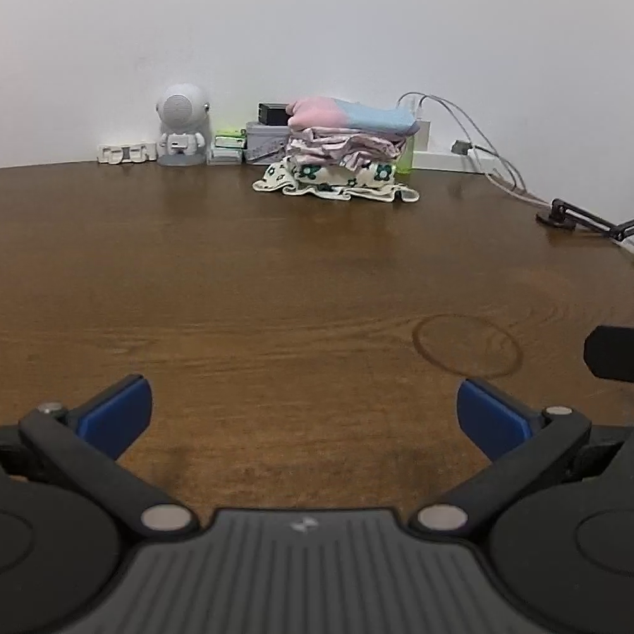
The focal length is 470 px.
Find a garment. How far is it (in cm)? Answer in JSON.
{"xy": [329, 113], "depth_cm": 56.1}
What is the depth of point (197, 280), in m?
0.369
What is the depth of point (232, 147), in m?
0.740
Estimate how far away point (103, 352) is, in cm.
27.2
